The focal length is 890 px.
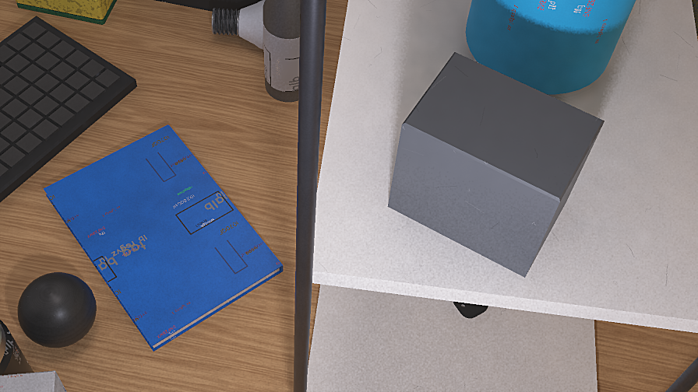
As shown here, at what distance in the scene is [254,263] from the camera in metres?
0.72

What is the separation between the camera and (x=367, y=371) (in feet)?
2.21

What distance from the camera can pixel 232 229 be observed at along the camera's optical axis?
0.74 m

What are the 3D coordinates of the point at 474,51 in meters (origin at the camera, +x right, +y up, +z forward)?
(0.074, 0.086, 0.527)

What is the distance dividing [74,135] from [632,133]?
19.39 inches

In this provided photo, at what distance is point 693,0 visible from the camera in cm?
177.4

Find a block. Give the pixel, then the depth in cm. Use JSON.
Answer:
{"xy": [490, 162], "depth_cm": 40.3}

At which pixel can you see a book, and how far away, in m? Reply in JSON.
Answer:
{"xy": [163, 235], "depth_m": 0.732}

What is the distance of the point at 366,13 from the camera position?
0.55 metres

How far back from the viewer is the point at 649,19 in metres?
0.56

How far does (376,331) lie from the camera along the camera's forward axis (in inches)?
27.25

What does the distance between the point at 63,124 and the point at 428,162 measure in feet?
1.52

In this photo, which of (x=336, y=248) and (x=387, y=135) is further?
(x=387, y=135)

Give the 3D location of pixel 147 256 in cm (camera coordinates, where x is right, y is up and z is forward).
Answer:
(-16.3, -4.9, 72.0)

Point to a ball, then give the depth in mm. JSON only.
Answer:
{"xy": [57, 309], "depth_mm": 643}

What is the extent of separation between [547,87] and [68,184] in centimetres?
43.1

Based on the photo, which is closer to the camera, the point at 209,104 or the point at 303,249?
the point at 303,249

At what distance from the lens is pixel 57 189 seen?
29.56 inches

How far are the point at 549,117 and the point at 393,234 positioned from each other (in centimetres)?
10.1
